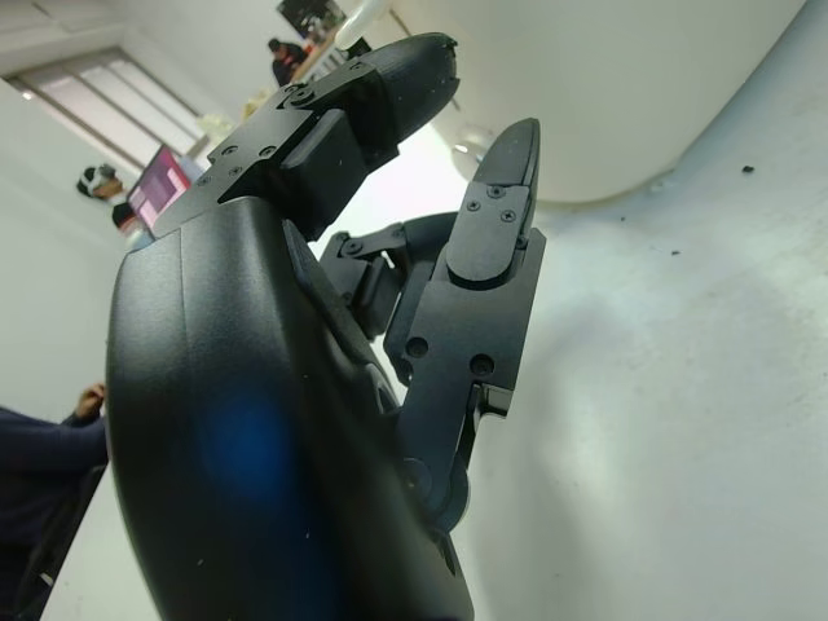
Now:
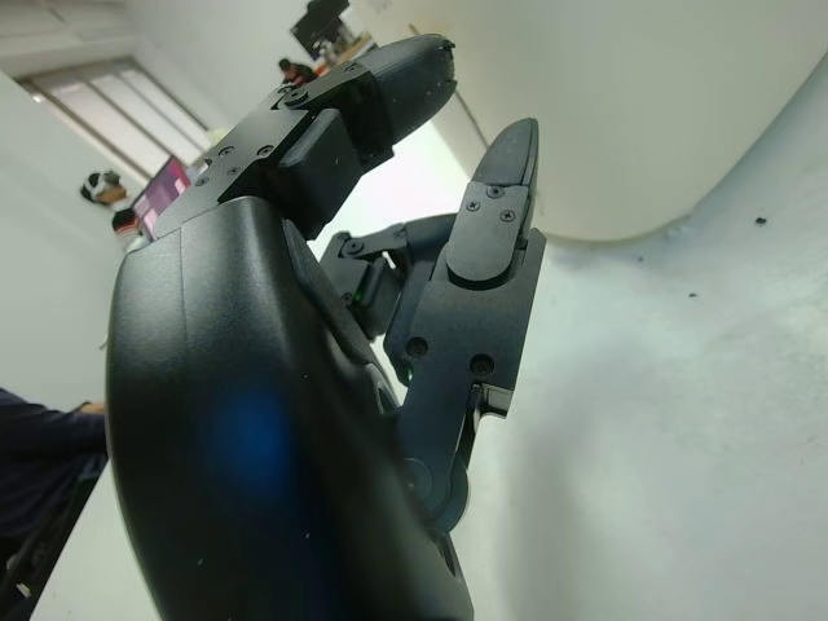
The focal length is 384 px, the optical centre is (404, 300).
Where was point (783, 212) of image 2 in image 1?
[771, 160]
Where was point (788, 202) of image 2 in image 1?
[778, 148]
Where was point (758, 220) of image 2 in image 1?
[745, 169]
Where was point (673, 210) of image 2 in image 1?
[656, 164]
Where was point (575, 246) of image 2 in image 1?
[558, 209]
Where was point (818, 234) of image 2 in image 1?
[809, 180]
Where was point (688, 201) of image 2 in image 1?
[672, 153]
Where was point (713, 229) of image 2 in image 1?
[698, 182]
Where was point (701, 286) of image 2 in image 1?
[685, 243]
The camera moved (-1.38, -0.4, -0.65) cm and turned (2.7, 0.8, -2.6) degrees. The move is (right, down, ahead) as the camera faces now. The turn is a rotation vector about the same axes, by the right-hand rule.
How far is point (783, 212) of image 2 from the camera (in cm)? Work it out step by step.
Same point in image 1: (771, 160)
Lens distortion: small
Without the rotation = (771, 160) rotated by (-2.7, -0.8, 2.6) degrees = (761, 198)
Parallax in x = 761 - 783 = -22 px
Pixels from centre = 761 - 404 = 357 px
Depth = (focal length * move right - pixels from centre * move ahead) / parallax = (384 * (-1.38) - 357 * (-0.65)) / (-22) = (-529.92 - (-232.05)) / (-22) = -297.87 / (-22) = 13.5 cm
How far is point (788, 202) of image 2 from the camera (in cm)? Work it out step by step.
Same point in image 1: (778, 148)
Lens distortion: too large to triangulate
Depth ≈ 14.0 cm
